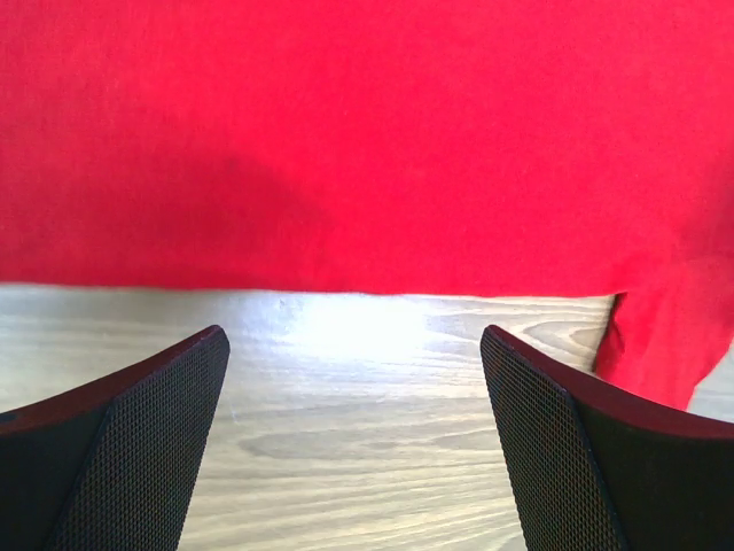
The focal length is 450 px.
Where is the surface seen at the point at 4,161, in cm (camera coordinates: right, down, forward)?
(-12.0, -3.9, 14.6)

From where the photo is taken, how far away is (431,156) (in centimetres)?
21.7

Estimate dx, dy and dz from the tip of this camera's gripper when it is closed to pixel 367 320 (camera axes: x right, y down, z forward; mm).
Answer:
(5, 1, 75)

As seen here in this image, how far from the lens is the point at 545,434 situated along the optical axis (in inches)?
3.78

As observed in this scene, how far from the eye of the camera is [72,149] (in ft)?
0.503

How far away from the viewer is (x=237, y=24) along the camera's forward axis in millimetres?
166

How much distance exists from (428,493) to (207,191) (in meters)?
0.217

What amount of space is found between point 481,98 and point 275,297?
0.456 ft

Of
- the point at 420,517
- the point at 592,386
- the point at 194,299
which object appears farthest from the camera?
the point at 420,517

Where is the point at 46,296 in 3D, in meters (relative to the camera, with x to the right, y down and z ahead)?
(-0.117, 0.006, 0.161)

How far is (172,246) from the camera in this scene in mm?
176

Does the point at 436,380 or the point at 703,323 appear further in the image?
the point at 703,323

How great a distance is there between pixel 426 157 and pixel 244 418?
0.149 m

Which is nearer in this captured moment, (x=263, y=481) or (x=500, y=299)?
(x=263, y=481)

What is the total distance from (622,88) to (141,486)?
302 mm

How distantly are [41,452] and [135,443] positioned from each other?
0.089 feet

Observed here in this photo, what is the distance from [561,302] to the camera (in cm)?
28.6

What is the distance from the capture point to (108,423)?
83mm

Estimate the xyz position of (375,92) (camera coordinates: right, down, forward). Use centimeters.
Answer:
(0.2, -8.3, 19.6)

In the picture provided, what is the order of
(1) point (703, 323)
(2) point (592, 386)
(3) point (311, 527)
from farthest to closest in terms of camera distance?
(1) point (703, 323) → (3) point (311, 527) → (2) point (592, 386)

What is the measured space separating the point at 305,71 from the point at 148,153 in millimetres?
69

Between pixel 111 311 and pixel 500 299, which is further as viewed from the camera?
pixel 500 299

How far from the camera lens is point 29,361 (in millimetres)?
164

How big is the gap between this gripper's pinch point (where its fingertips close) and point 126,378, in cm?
6.9

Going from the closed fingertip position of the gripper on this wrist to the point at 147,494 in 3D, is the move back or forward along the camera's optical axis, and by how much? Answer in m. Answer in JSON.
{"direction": "back", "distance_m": 0.051}

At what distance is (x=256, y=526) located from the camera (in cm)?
22.6

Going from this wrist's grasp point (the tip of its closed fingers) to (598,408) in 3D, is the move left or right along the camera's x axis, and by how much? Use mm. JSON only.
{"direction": "right", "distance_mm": 47}
